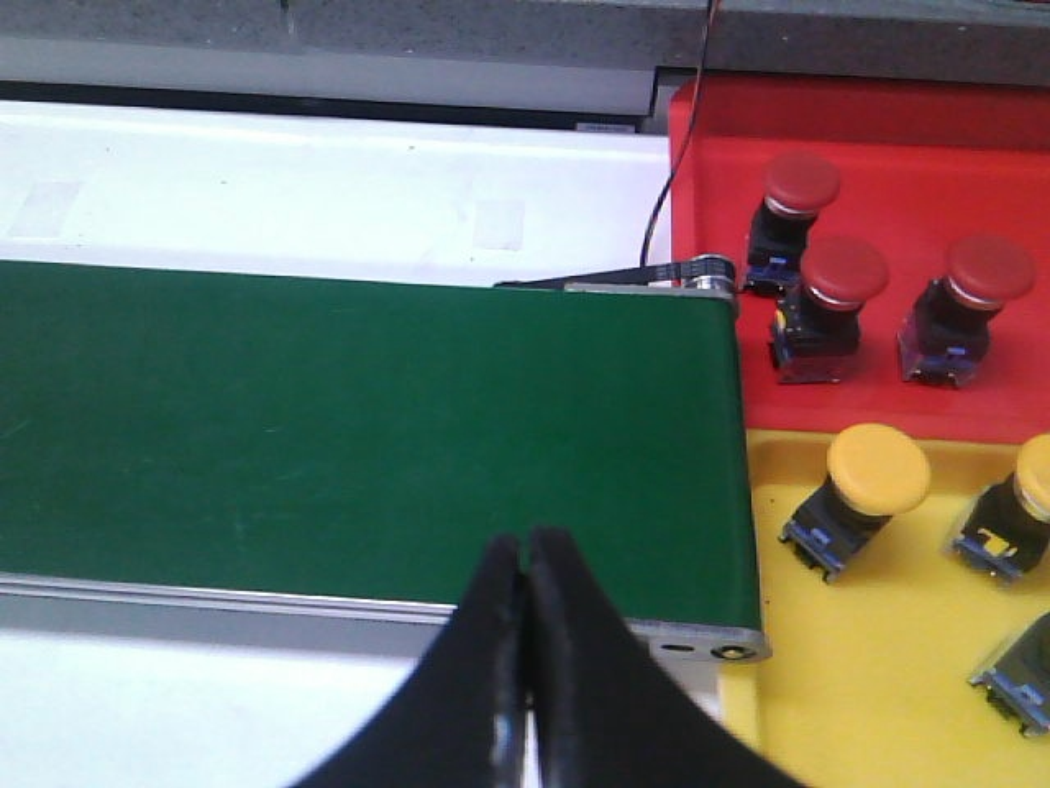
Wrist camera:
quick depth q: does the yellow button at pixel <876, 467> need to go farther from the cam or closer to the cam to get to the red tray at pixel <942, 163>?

farther

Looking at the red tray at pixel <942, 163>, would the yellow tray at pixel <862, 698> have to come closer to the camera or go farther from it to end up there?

farther

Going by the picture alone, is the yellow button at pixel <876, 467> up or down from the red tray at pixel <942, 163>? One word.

down

